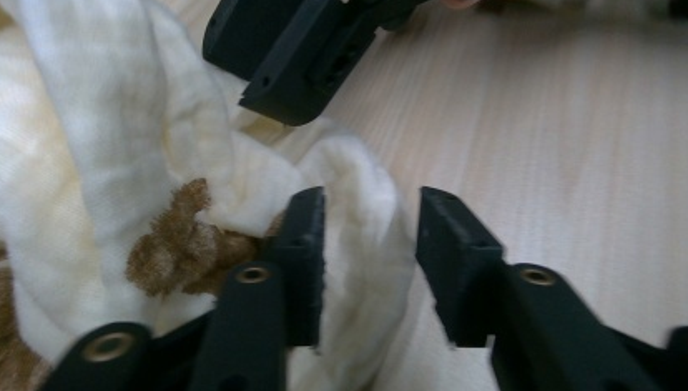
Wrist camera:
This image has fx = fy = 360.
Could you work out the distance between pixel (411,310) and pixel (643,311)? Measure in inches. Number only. 3.2
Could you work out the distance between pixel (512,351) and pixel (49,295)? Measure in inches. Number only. 3.3
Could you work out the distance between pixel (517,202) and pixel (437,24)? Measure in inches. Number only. 3.9
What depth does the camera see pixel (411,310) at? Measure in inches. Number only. 4.1
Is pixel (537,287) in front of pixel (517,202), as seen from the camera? Yes.
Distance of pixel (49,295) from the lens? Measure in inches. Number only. 2.6
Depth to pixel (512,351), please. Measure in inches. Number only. 2.4
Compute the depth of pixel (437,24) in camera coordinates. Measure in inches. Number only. 7.1
